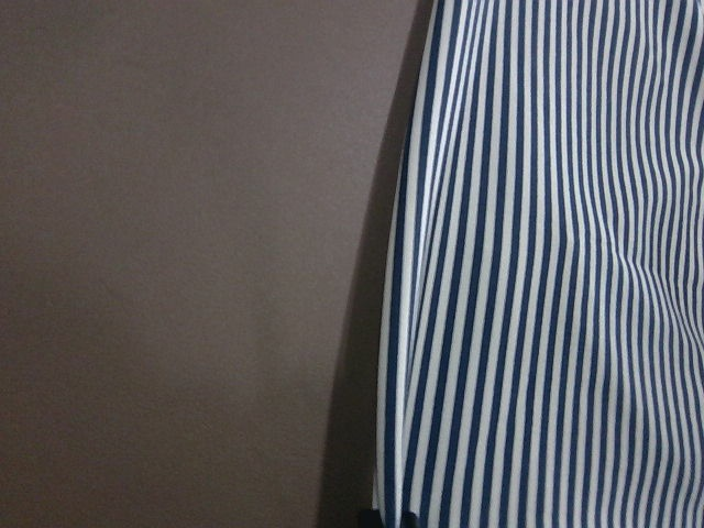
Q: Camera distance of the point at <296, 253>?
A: Roughly 16.2cm from the viewpoint.
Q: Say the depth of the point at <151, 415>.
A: Roughly 13.8cm.
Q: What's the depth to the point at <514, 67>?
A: It's 21.9cm away.
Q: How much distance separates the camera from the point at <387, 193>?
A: It's 17.8cm away.
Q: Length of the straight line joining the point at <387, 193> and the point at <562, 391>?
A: 11.2cm or so.
